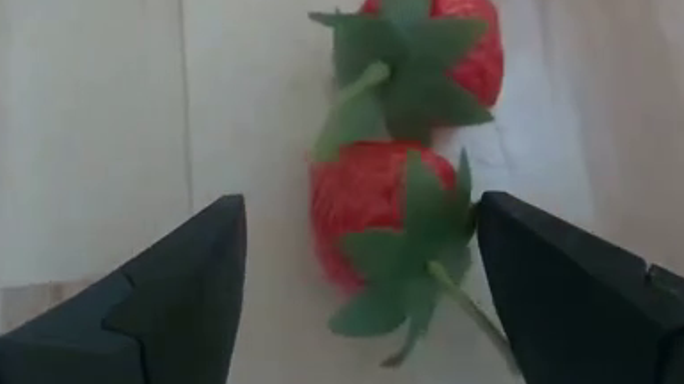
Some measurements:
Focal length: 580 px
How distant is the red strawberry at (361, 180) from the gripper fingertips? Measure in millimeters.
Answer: About 8 millimeters.
